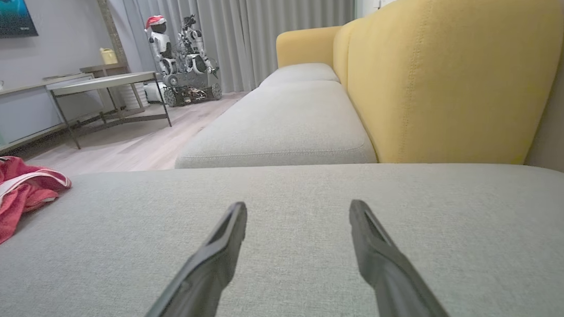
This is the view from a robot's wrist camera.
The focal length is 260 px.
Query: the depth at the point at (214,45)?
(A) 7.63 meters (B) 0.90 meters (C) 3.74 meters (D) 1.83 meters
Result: C
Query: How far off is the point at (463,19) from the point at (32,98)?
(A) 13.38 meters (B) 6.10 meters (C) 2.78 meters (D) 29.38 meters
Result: C
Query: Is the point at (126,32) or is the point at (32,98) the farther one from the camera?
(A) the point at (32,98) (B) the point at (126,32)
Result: B
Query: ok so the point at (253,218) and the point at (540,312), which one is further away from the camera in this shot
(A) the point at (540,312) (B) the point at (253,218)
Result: B
